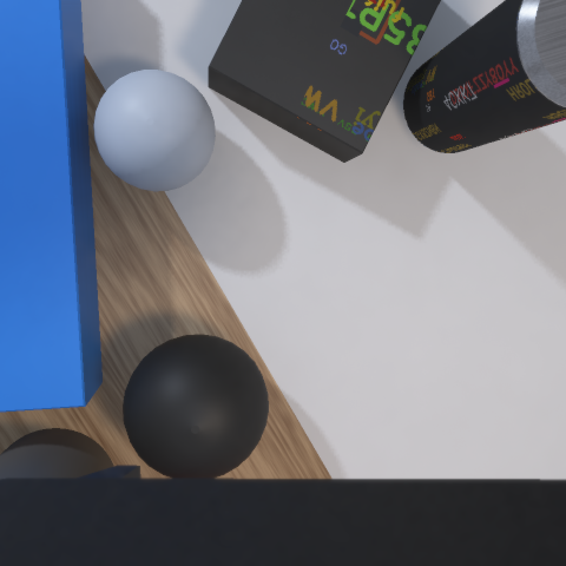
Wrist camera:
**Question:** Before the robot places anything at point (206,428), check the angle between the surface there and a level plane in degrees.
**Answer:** 9

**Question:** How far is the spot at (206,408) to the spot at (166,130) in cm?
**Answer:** 12.3

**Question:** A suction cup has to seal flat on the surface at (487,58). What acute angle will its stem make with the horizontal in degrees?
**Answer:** 0

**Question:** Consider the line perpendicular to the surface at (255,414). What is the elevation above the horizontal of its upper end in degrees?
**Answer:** 38

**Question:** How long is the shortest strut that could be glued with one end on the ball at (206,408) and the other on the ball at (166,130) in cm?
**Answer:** 7.1

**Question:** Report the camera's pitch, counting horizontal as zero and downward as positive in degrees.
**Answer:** 82

